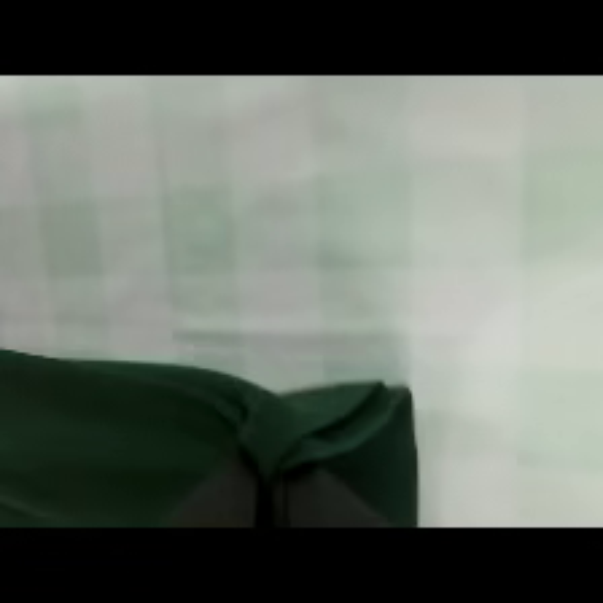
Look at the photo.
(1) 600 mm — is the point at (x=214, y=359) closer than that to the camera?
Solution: yes
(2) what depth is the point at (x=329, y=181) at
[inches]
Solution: 9.7 in
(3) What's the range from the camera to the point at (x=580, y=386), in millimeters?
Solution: 224 mm
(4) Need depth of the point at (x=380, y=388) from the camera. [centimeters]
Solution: 25.6 cm
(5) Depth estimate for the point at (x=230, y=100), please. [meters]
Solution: 0.263 m
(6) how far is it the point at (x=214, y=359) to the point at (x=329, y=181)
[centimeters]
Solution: 10.0 cm
